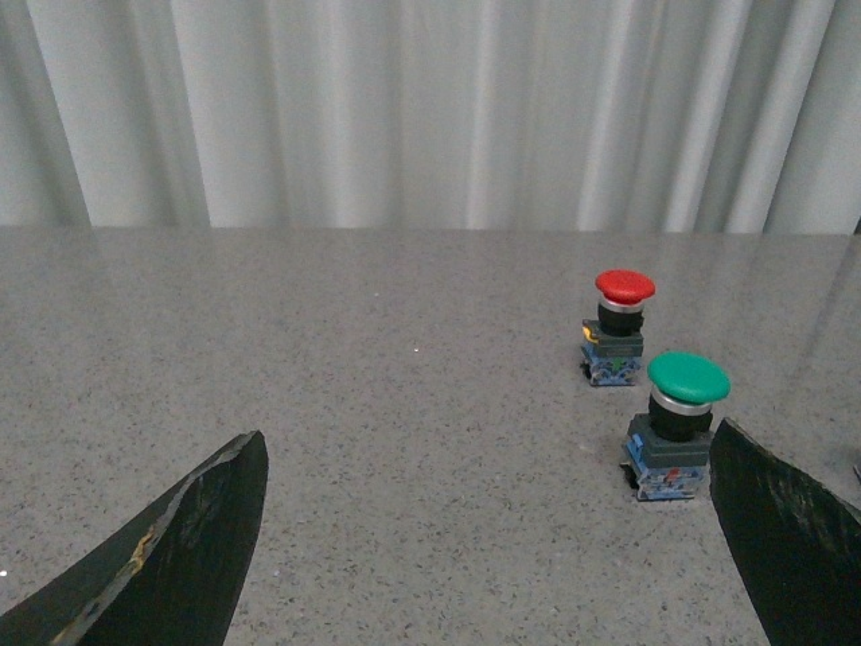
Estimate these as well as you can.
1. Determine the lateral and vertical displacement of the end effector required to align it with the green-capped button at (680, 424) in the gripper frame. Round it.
Right: 5 inches, then down: 4 inches.
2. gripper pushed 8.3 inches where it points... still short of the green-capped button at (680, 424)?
No.
